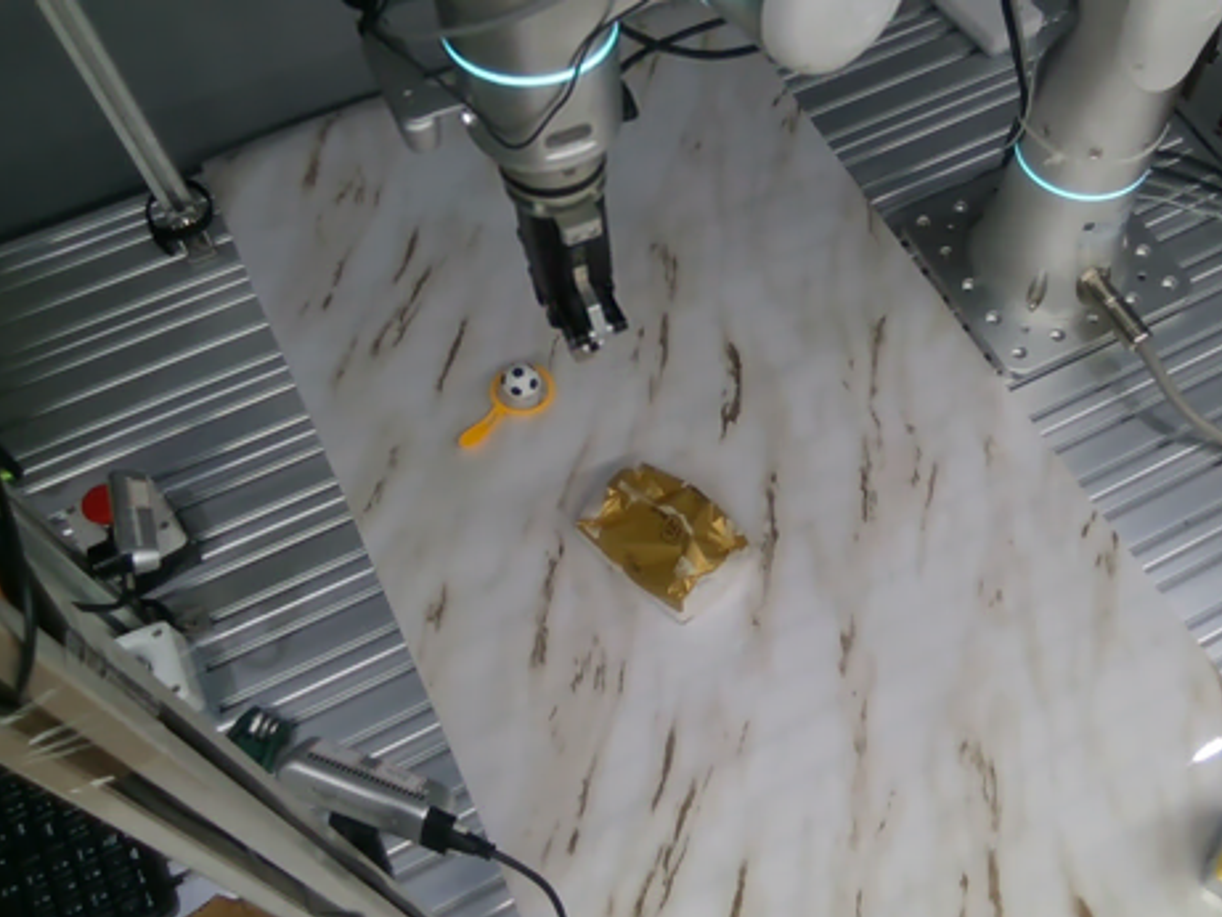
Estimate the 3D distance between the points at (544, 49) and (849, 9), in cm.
16.6
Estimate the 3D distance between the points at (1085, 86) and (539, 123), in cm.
49.0
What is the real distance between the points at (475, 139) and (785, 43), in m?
0.216
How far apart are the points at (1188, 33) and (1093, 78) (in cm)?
7.9
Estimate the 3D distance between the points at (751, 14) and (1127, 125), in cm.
48.2
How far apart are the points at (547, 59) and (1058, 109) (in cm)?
51.1
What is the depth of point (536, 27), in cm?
64.9
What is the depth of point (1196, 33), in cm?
93.5
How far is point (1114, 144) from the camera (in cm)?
102.7
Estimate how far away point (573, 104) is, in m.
0.706
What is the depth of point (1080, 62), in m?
0.977
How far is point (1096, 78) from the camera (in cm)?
97.5
